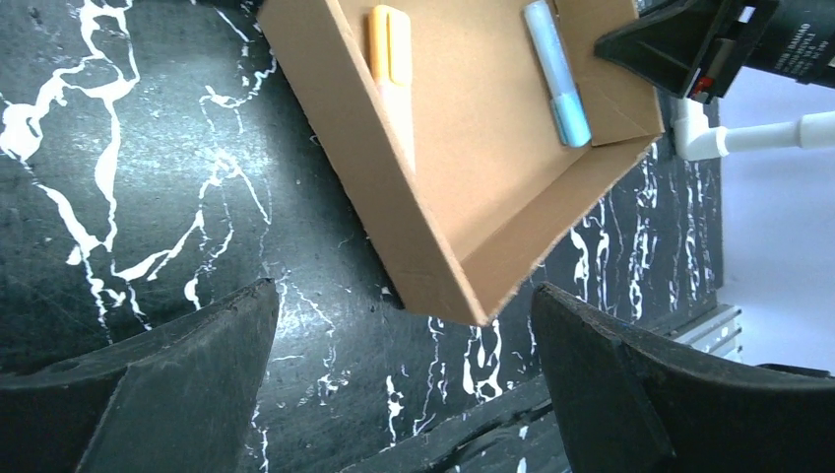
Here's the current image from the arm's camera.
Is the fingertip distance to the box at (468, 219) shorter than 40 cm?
yes
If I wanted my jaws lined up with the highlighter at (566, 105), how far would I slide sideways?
right: 12.8 cm
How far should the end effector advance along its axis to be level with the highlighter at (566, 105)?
about 21.8 cm
